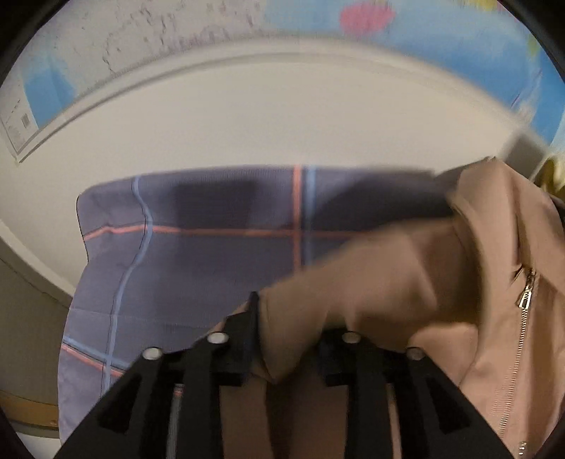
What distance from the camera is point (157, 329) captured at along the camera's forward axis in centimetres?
13.0

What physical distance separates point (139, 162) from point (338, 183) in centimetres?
15.2

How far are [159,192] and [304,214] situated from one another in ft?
0.379

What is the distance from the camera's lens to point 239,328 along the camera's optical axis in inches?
3.35

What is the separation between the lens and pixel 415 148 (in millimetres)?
119

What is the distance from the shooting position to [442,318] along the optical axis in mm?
94

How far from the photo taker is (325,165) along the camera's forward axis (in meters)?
0.138

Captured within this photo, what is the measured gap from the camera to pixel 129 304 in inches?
5.53

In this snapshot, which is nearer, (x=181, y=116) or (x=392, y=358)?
(x=392, y=358)

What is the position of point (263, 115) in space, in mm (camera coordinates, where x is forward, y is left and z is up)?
(111, 13, 73)

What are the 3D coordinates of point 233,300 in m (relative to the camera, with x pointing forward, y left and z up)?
(0.150, 0.038, -0.043)

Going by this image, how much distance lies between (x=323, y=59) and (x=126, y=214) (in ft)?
0.639

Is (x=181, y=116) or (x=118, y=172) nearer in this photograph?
(x=181, y=116)

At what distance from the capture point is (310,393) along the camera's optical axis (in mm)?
82

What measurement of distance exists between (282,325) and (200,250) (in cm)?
11.2

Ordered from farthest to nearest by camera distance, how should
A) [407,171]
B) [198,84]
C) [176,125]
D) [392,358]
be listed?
[407,171] → [176,125] → [198,84] → [392,358]

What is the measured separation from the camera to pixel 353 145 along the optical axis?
0.124m

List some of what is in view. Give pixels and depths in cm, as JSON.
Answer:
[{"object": "white wall", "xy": [283, 117], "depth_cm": 11.2}, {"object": "purple checked cloth", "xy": [198, 254], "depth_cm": 17.2}, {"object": "dusty-pink zip jacket", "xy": [406, 275], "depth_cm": 10.2}]
